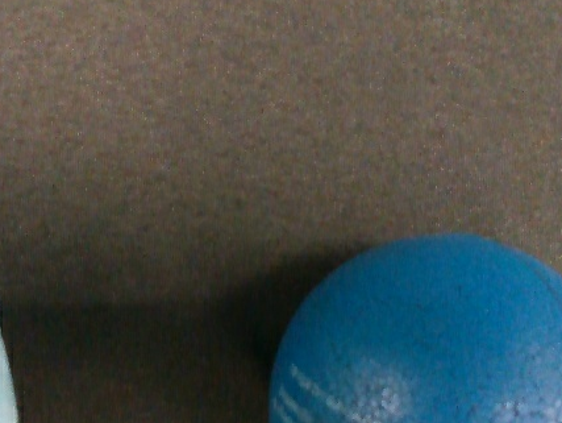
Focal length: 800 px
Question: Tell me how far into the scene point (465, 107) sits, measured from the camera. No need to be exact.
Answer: 7 inches

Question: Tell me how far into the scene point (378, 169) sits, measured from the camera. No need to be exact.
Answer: 7 inches

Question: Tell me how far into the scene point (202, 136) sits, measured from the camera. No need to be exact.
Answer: 7 inches

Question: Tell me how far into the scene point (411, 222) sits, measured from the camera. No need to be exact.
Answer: 7 inches

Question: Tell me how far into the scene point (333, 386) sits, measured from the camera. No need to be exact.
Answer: 5 inches

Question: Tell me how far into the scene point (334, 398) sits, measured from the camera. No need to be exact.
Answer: 5 inches

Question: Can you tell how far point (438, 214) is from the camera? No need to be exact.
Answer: 7 inches

